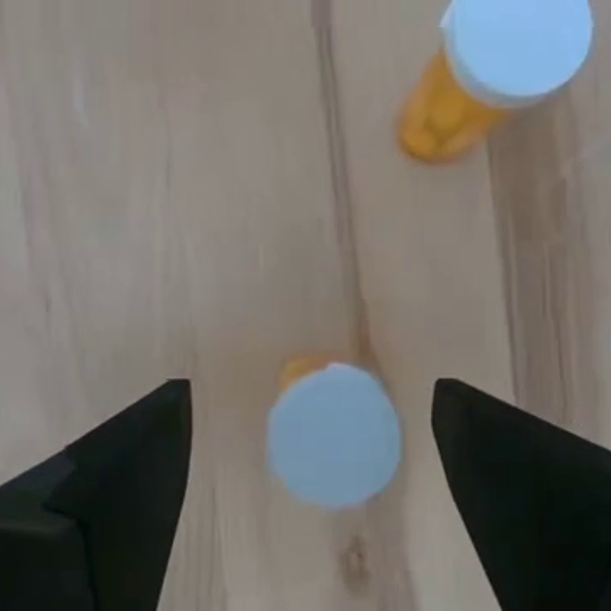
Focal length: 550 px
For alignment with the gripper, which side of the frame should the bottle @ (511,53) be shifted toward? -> Left.
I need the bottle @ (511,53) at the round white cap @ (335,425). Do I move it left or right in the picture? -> Left.
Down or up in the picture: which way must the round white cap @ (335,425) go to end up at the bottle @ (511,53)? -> Up.
